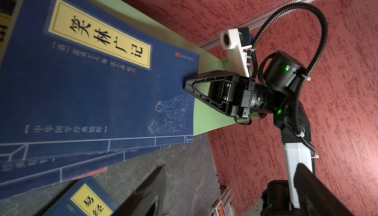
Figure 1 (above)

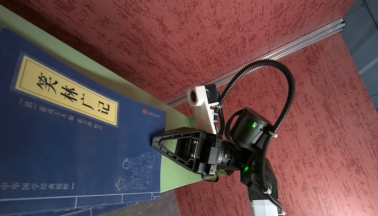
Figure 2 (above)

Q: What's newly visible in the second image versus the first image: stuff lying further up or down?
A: up
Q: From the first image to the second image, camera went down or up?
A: up
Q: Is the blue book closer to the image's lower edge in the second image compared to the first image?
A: yes
